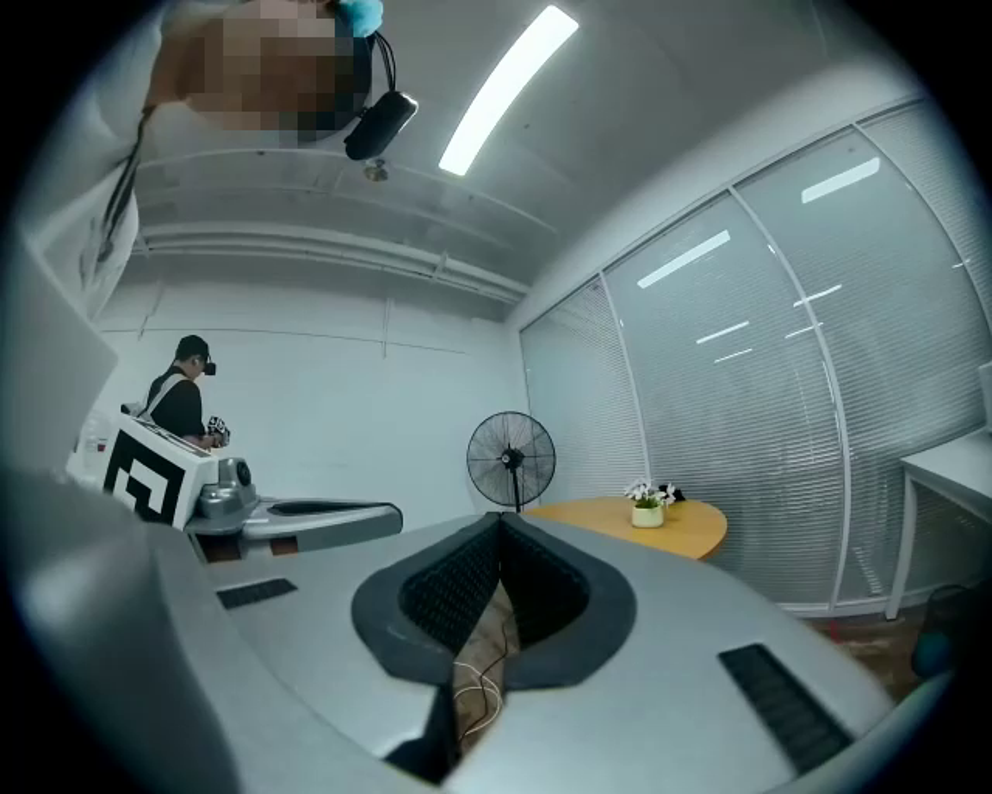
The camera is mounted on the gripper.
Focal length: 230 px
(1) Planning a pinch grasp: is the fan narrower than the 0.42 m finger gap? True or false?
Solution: False.
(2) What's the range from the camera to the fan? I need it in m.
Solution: About 1.94 m.
